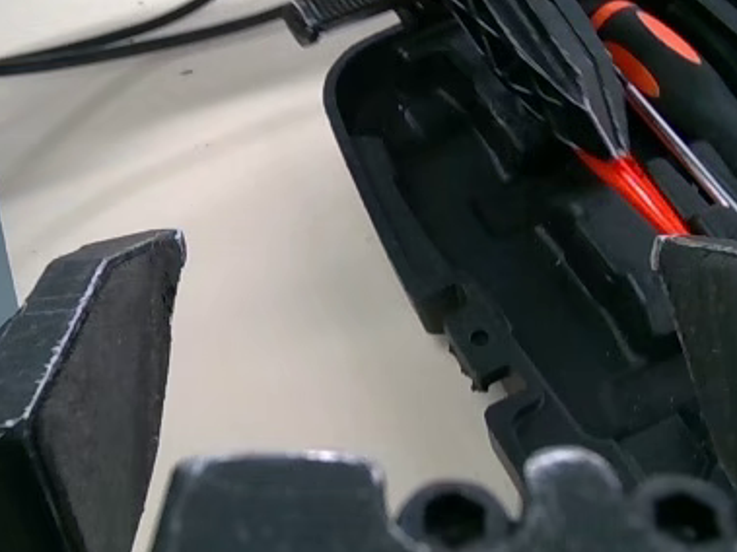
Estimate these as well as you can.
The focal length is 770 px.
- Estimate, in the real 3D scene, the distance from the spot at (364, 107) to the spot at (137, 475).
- Approx. 21 cm.
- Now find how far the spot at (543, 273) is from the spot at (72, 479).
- Approx. 19 cm.
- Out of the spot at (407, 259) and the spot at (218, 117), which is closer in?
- The spot at (407, 259).
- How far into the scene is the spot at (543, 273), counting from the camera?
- Approx. 23 cm.
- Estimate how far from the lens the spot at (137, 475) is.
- Approx. 8 cm.
